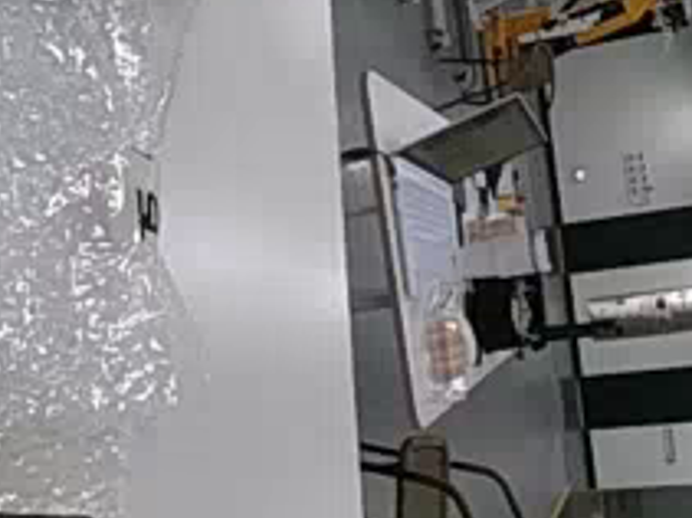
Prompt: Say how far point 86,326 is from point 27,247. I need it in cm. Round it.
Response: 4 cm

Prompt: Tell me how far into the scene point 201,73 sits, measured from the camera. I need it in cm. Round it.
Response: 50 cm

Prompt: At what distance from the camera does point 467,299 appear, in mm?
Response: 1551 mm

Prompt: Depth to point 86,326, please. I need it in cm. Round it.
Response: 34 cm

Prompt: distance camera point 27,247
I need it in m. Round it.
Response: 0.32 m

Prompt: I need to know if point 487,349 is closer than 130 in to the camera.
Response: Yes

